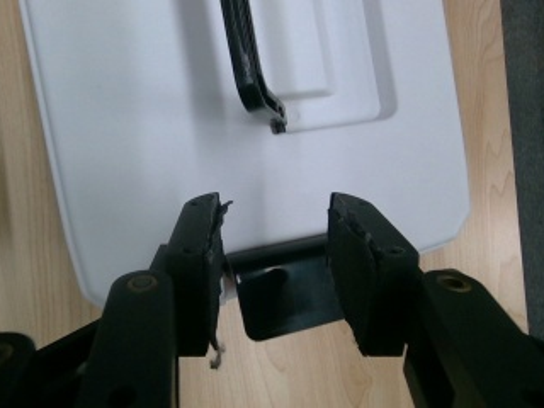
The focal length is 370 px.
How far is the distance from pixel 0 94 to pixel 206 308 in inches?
10.38

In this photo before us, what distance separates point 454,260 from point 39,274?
347mm

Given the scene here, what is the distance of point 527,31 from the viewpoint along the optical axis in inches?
46.09

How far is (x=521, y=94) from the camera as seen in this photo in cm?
116.6

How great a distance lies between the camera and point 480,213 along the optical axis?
14.02 inches

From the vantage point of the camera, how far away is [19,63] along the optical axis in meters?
0.248

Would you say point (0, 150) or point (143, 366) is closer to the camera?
point (143, 366)

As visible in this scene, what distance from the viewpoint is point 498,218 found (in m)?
0.362

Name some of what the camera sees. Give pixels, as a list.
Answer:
- white lid (167, 111)

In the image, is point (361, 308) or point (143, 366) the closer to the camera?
point (143, 366)

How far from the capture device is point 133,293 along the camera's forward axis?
6.5 cm

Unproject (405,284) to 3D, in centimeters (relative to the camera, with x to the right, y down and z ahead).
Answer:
(2.7, 1.6, 7.6)

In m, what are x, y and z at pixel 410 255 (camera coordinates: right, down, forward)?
(0.027, 0.010, 0.075)

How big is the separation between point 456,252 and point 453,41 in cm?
19.3

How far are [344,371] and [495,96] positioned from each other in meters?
0.289

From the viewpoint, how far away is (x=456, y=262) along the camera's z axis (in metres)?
0.349

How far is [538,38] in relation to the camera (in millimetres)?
1182

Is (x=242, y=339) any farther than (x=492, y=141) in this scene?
No
